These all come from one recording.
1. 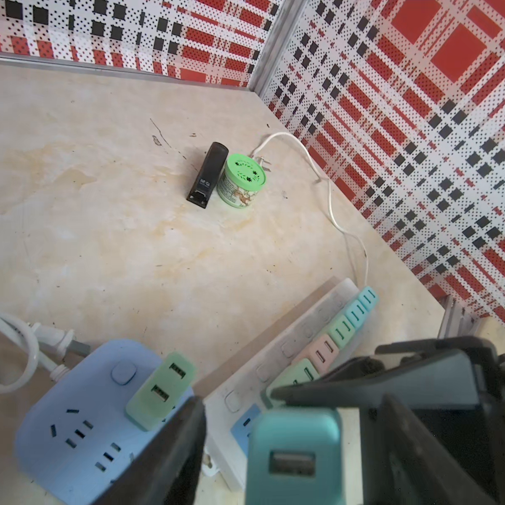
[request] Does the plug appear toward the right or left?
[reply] left
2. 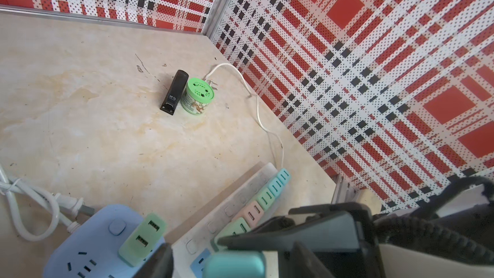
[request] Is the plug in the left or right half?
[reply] left
